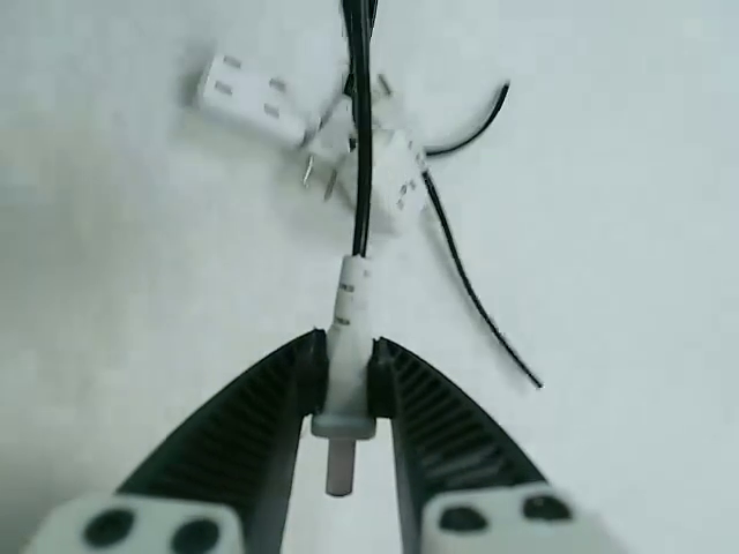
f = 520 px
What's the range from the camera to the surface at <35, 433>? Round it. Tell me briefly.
The surface at <35, 433> is at a depth of 0.21m.
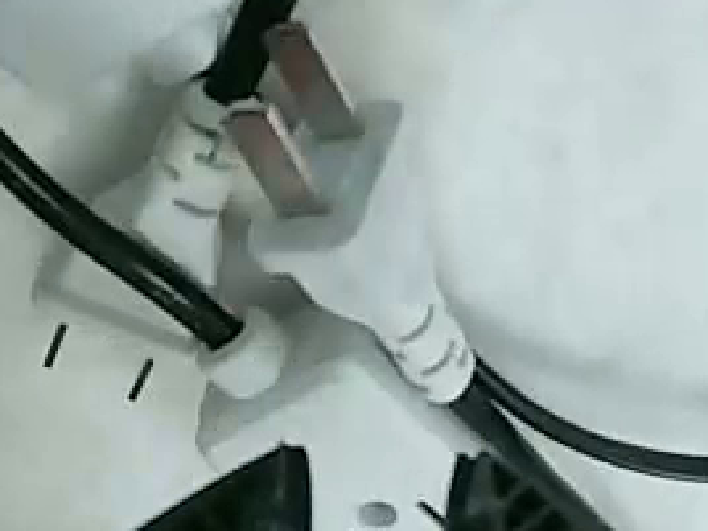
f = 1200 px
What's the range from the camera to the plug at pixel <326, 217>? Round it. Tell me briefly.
The plug at pixel <326, 217> is at a depth of 0.14m.
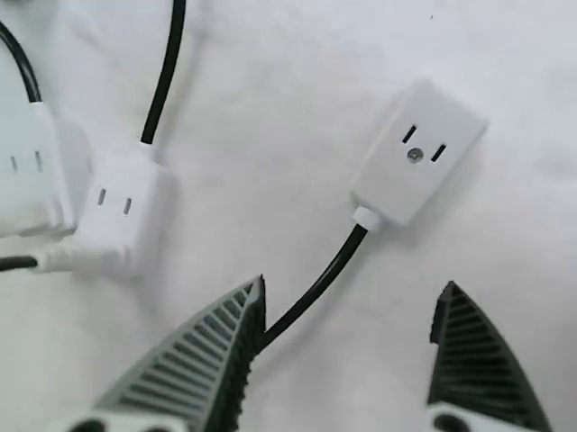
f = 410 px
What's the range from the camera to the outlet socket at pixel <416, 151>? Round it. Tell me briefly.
The outlet socket at pixel <416, 151> is at a depth of 0.15m.
